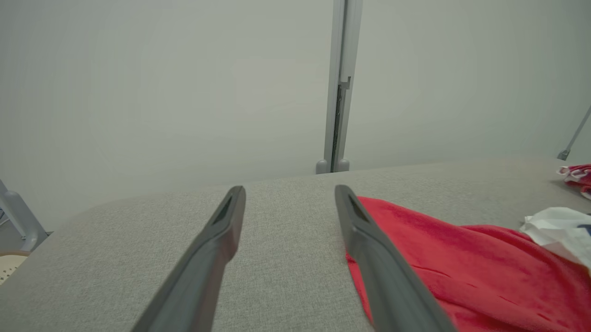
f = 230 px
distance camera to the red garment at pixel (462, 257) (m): 0.226
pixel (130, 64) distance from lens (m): 0.537
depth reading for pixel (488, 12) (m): 0.604
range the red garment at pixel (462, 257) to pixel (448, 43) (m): 0.682
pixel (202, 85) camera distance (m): 0.592
